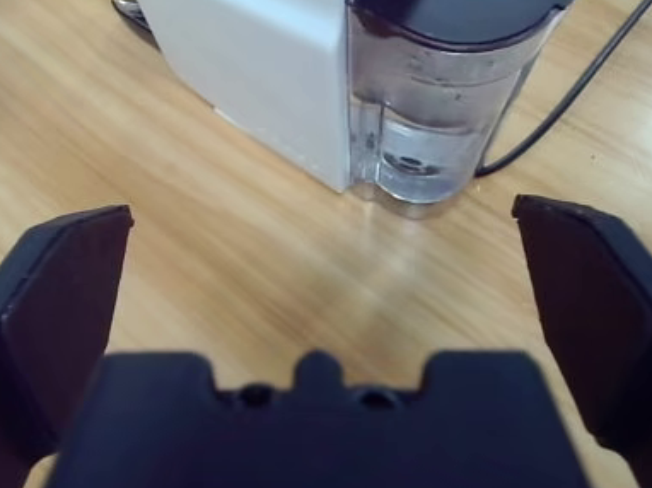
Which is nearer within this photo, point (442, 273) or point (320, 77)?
point (320, 77)

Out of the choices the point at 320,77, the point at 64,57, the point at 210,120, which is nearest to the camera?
the point at 320,77

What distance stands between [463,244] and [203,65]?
0.210m

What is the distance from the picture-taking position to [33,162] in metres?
0.379

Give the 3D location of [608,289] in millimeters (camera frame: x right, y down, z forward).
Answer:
(50, 8, 91)

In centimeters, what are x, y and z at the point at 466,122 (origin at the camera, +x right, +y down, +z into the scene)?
(6.7, -5.8, 24.2)

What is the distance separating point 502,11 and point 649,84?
0.252 meters

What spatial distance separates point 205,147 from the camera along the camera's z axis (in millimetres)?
376

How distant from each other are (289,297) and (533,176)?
0.616ft

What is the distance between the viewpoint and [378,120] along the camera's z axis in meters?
0.261

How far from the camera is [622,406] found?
0.087 m

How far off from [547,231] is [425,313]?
215 mm

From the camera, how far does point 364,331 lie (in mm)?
319

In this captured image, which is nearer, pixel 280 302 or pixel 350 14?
pixel 350 14

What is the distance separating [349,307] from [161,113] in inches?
8.35

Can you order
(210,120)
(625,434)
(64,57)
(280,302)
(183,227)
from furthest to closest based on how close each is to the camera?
1. (64,57)
2. (210,120)
3. (183,227)
4. (280,302)
5. (625,434)

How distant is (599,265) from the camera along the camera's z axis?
0.094 meters

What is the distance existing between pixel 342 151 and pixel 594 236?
217mm

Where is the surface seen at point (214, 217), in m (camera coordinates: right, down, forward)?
(-0.079, -0.019, 0.354)

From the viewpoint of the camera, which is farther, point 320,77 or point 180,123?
point 180,123

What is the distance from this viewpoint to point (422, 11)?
0.197 meters

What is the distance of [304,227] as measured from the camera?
13.71 inches

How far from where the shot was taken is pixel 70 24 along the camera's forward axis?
430 millimetres
